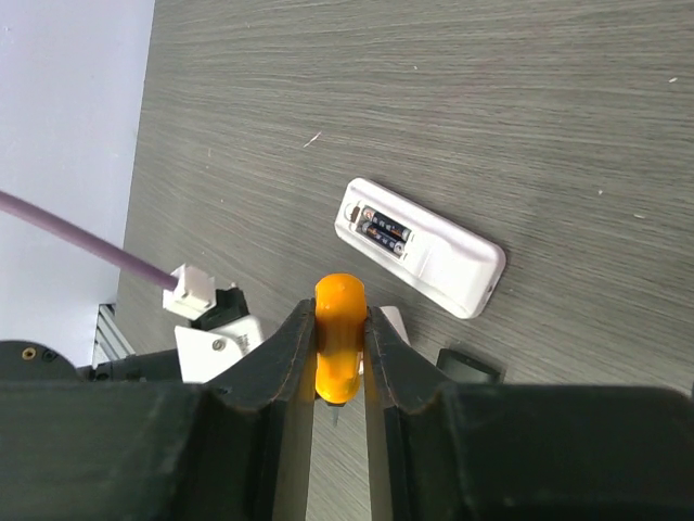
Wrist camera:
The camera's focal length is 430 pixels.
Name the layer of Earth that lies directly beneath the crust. The mantle
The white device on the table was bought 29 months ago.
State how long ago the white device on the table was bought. It was bought 29 months ago.
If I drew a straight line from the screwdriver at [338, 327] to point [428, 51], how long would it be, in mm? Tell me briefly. Roughly 240 mm in a straight line.
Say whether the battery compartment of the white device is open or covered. The battery compartment is open.
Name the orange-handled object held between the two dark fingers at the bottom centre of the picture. A screwdriver
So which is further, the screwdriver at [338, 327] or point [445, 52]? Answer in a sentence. The more distant is point [445, 52].
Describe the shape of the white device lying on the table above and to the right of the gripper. Long rectangle with rounded corners
